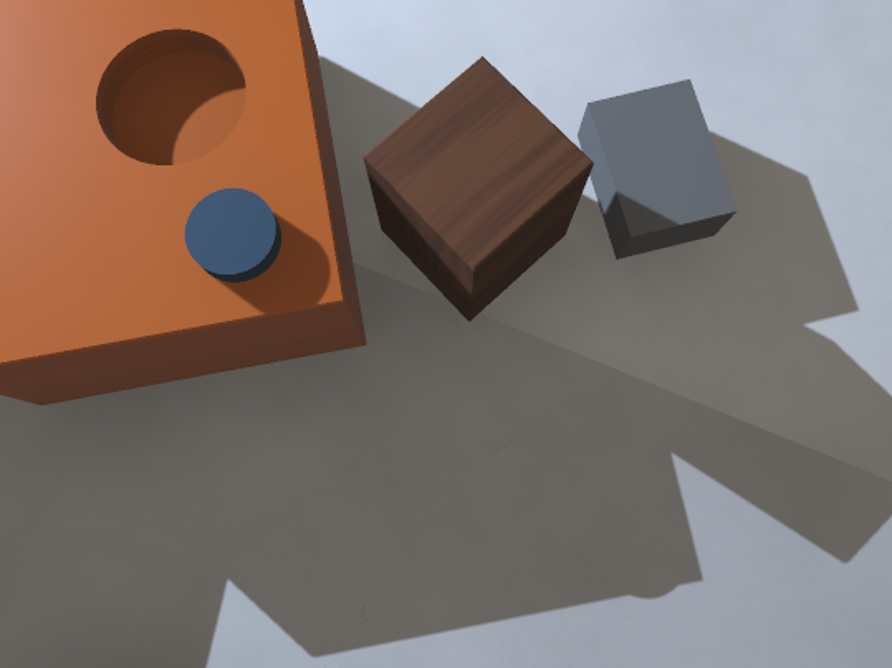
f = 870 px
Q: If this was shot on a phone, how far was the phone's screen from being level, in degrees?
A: 12 deg
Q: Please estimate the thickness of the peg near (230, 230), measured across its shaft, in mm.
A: 25 mm
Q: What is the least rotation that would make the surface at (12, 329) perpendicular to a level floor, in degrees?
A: 90 deg
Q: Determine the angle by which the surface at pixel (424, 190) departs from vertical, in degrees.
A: 90 deg
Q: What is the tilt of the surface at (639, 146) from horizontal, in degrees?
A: 0 deg
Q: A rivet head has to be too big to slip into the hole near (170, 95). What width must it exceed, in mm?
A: 44 mm
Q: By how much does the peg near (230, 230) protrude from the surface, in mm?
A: 8 mm
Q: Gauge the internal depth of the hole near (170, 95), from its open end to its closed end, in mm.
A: 13 mm
